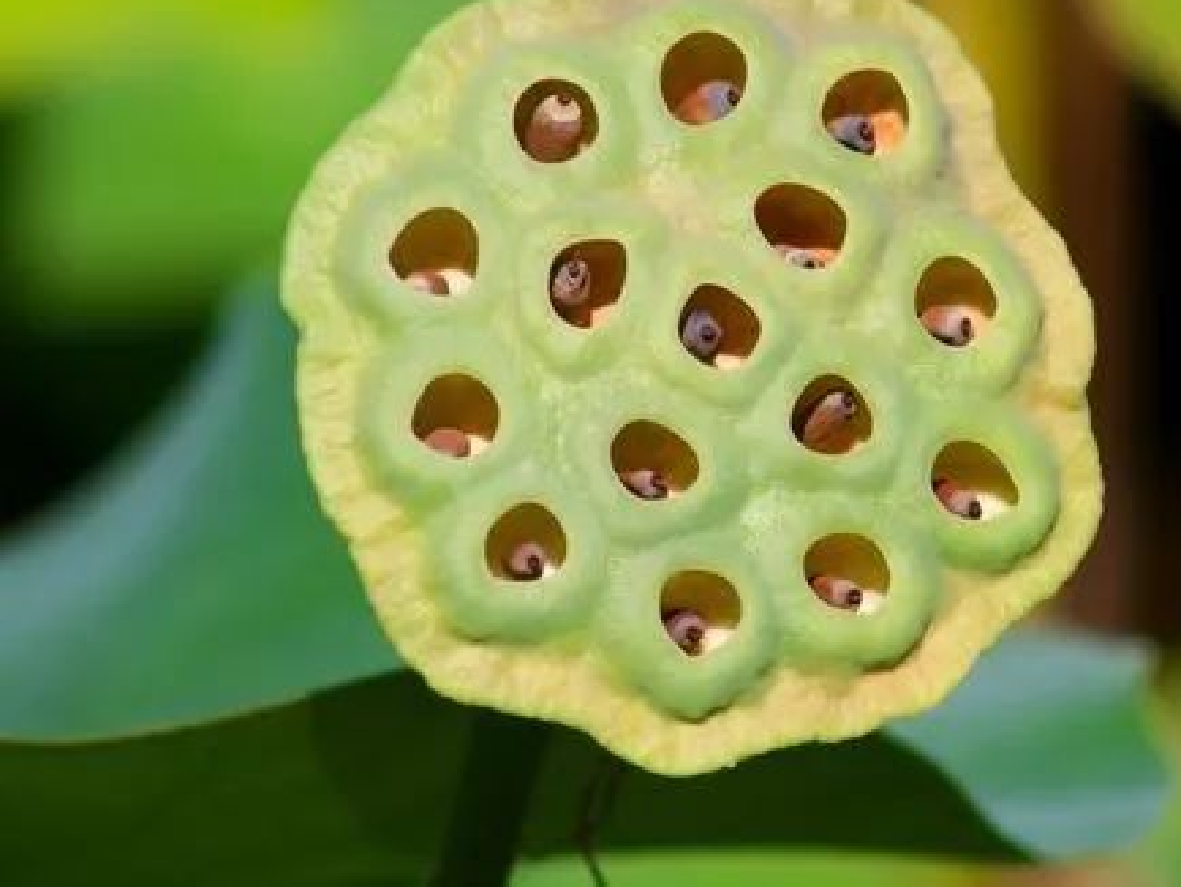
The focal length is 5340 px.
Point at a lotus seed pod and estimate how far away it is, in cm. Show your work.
Location: (692, 360)
Opposite edges: (423, 42), (953, 678)
Size in the image = sqrt((953 - 423)**2 + (678 - 42)**2) = 828 px
Real size ~ 9.8 cm
Distance from the camera = focal length * real size / size in the image = 5340 * 9.8 / 828 = 63.2 cm
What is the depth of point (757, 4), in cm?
65.6
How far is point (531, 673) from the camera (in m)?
0.62
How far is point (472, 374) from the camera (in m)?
0.62
